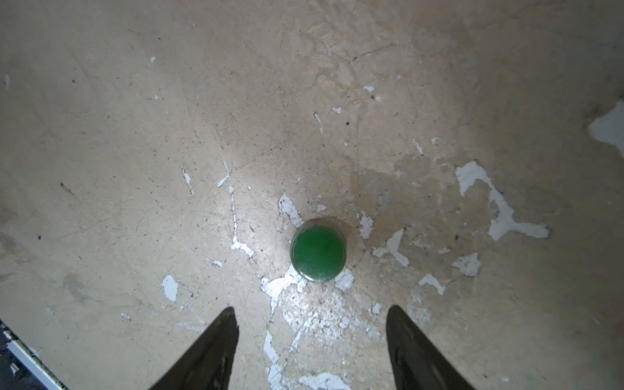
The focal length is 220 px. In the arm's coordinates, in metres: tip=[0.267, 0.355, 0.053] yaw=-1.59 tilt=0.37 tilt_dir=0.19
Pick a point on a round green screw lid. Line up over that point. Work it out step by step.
Round green screw lid: pixel (319, 249)
Going straight down, the gripper lands at: (316, 282)
Offset right in the image ≈ 0.002 m
Offset up in the image ≈ 0.018 m
Image right, in the arm's axes = (cos(yaw), sin(yaw)) = (cos(-1.59), sin(-1.59)) = (-0.019, -1.000)
Image up, in the arm's axes = (-sin(yaw), cos(yaw)) = (1.000, -0.019)
Move = offset right × image right + offset up × image up = 0.002 × (-0.019, -1.000) + 0.018 × (1.000, -0.019) = (0.018, -0.002) m
Target = tip + move = (0.267, 0.355) + (0.018, -0.002) = (0.285, 0.353) m
Length of the move = √(0.018² + (-0.002)²) = 0.018 m
Lined up to begin with (within 0.02 m)? 0.018 < 0.02, so yes
